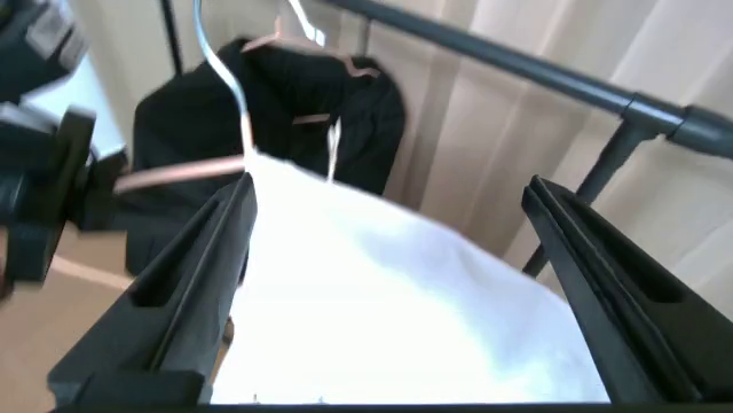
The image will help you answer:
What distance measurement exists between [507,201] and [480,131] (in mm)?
160

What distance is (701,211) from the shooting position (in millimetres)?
545

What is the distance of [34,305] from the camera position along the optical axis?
4.015 ft

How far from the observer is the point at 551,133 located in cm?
58.2

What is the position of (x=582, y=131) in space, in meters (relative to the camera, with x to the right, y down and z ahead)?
(0.330, -0.113, 0.556)

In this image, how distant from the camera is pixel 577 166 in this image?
598 mm

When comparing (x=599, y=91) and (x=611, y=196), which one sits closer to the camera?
(x=599, y=91)

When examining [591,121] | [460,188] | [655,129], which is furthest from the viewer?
[460,188]

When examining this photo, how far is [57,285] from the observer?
1279 mm

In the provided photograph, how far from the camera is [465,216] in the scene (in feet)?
2.570

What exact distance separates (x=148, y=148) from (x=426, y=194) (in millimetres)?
524

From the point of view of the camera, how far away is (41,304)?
123.0 centimetres

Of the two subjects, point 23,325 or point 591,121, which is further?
point 23,325

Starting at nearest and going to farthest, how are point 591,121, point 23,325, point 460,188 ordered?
point 591,121 < point 460,188 < point 23,325

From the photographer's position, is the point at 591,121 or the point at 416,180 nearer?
the point at 591,121

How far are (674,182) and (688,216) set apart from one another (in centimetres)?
6.6

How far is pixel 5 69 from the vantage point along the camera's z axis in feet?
0.694

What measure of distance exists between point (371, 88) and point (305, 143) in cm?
15.2

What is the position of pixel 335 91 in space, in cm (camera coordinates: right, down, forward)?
(-5.2, -19.8, 63.6)

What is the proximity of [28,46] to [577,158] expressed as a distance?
0.659 metres

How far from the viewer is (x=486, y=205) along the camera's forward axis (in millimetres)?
739

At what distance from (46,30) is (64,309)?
54.58 inches

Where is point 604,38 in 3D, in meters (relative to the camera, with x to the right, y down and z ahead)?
(0.307, -0.215, 0.468)
